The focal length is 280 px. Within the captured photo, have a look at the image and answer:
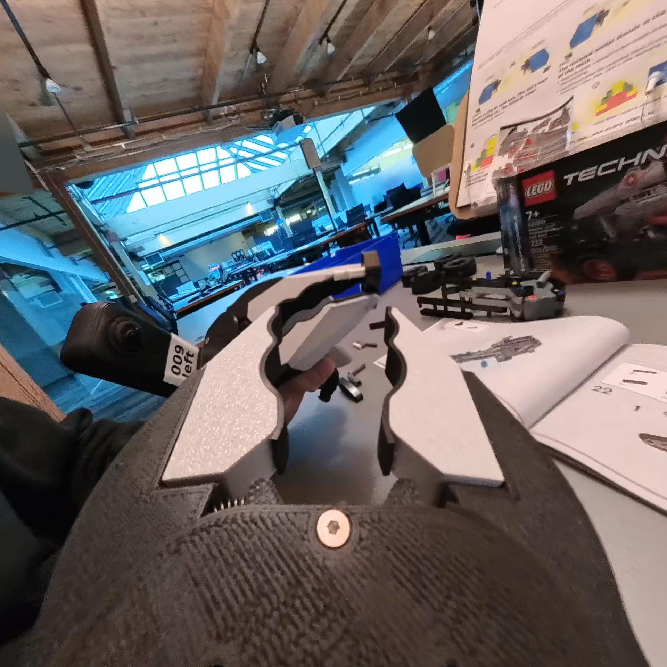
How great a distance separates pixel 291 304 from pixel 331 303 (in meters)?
0.040

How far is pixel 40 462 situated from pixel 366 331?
0.395 meters

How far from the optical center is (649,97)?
31.3 centimetres

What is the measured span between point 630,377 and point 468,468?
0.696 feet

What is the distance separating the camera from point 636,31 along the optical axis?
12.63 inches

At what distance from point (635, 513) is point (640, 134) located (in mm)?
306

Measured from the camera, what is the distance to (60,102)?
3.442m

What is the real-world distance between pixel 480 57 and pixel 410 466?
2.307 feet

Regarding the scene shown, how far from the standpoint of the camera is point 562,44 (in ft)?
1.252

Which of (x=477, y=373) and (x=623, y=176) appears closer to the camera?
(x=477, y=373)

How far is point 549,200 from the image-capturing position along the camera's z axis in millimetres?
310

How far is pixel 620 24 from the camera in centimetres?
33.2

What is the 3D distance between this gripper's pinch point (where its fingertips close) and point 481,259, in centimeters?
51.3

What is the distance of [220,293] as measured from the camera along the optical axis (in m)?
3.013

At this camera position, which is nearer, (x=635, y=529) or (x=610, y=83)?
(x=635, y=529)

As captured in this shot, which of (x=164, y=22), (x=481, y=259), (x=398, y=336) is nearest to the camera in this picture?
(x=398, y=336)

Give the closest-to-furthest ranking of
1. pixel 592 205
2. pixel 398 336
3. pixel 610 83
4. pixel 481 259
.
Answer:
1. pixel 398 336
2. pixel 592 205
3. pixel 610 83
4. pixel 481 259

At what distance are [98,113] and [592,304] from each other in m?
5.862

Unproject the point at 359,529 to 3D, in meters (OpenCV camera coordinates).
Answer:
(0.005, 0.035, 0.050)

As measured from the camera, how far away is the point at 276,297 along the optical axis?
0.634 ft

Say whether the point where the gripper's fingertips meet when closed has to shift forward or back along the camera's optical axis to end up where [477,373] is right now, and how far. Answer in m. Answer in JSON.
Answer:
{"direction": "forward", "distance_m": 0.072}

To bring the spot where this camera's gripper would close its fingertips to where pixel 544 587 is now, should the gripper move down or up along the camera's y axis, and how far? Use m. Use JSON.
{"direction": "down", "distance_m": 0.054}

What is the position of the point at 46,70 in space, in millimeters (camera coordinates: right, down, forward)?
(-2945, -2693, 2867)

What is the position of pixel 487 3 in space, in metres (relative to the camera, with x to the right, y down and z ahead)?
(0.266, -0.568, 0.482)

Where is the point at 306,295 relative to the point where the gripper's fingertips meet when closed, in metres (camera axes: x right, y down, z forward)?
(-0.017, -0.010, 0.024)

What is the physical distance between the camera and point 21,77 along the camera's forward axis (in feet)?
9.613

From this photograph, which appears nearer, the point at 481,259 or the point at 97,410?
the point at 481,259
